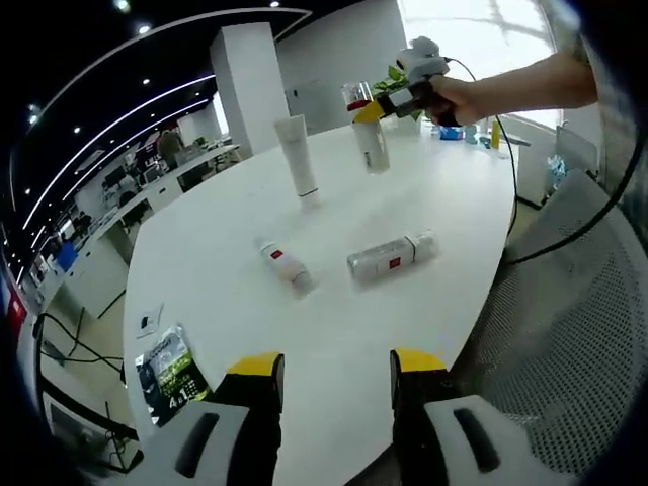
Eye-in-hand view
From the camera, how far is the white tube at x=291, y=129, in metres?

It's about 0.318 meters away.

the small white bottle at x=379, y=260 broader than 0.065 meters
True or false?

false

Looking at this photo, what's the depth of the small white bottle at x=379, y=260, in metres?

I'd say 0.248 meters.

